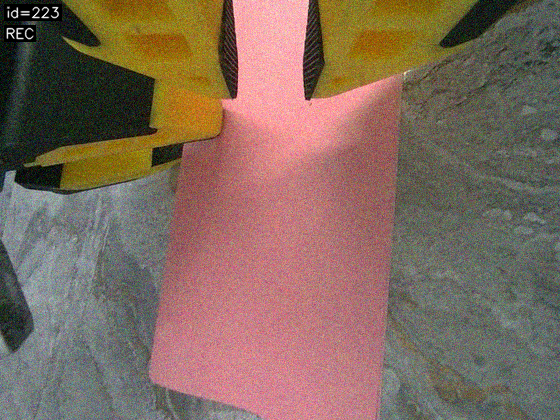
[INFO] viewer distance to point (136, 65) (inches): 2.7
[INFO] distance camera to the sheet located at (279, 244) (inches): 4.5
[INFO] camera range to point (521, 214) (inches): 2.7
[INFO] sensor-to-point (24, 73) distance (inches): 3.4
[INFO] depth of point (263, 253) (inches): 4.6
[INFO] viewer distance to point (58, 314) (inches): 10.1
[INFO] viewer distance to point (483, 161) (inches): 3.0
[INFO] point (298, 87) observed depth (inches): 4.8
